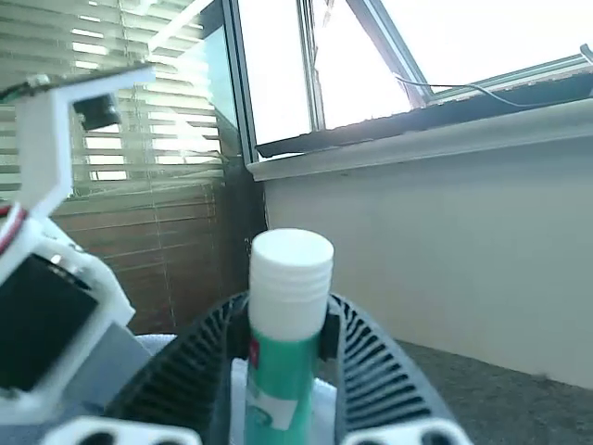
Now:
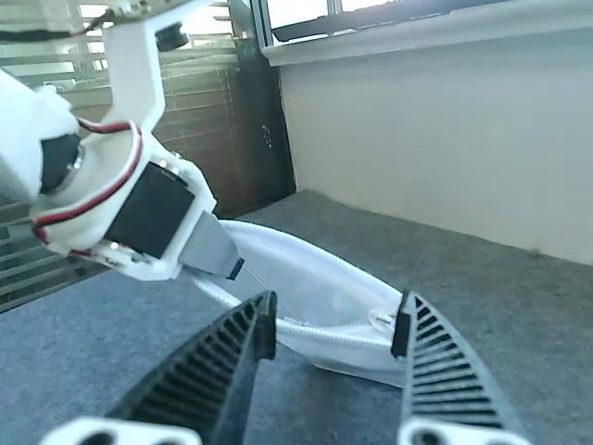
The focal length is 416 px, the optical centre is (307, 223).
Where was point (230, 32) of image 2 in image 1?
[217, 150]
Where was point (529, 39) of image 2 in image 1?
[508, 152]
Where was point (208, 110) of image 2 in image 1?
[190, 222]
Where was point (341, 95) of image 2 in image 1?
[324, 207]
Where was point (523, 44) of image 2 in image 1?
[502, 157]
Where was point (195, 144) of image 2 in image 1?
[174, 255]
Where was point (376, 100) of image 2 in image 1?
[359, 213]
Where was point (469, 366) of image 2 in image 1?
on the gripper
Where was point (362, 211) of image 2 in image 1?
hidden
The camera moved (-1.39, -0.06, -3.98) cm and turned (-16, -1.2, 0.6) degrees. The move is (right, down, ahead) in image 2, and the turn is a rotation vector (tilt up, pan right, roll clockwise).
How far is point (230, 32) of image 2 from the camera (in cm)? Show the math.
Same point in image 1: (217, 150)
Lens distortion: small
Without the rotation = (217, 150) rotated by (16, 1.2, -0.6) degrees = (217, 22)
Disparity in x = 217 - 230 = -13 px
Pixels from centre = 217 - 307 = -90 px
Depth = (focal length · move right - pixels from centre · move ahead) / disparity = (416 · (-1.39) - (-90) · (-3.98)) / (-13) = (-578.24 - 358.2) / (-13) = -936.44 / (-13) = 72.0 cm
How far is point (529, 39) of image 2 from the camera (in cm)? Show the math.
Same point in image 1: (508, 152)
Lens distortion: small
Without the rotation = (508, 152) rotated by (16, 1.2, -0.6) degrees = (537, 19)
Disparity in y = 19 - 39 = -20 px
Pixels from centre = 19 - 223 = -204 px
Depth = (focal length · move down - pixels from centre · move ahead) / disparity = (416 · (-0.06) - (-204) · (-3.98)) / (-20) = (-24.96 - 811.92) / (-20) = -836.88 / (-20) = 41.8 cm
